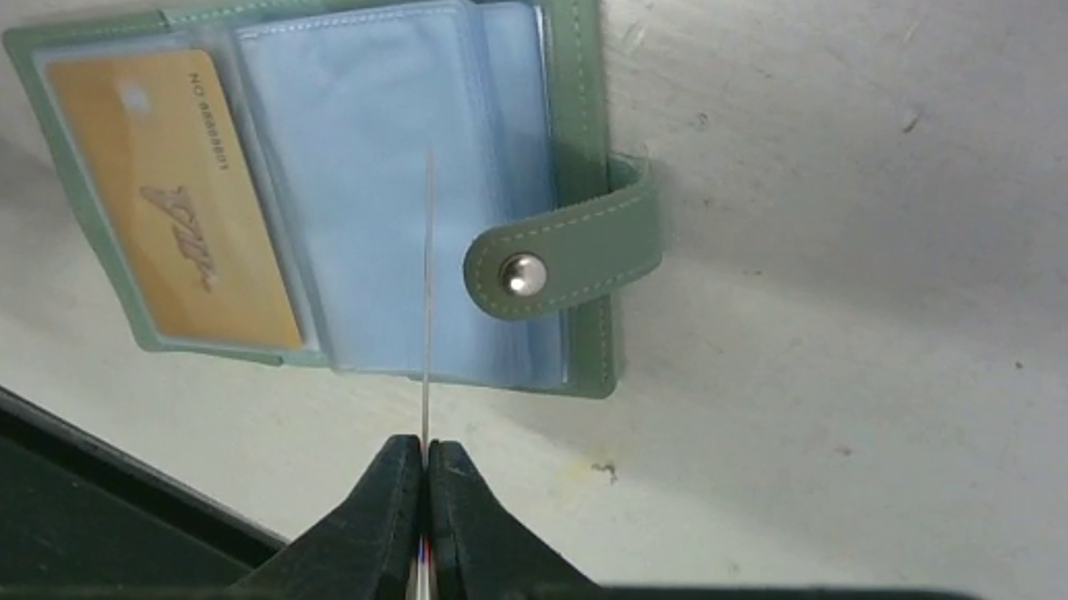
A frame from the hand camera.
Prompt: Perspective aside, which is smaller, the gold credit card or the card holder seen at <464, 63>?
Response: gold credit card

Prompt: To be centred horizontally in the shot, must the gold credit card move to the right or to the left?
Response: right

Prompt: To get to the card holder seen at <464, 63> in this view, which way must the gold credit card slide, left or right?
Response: right

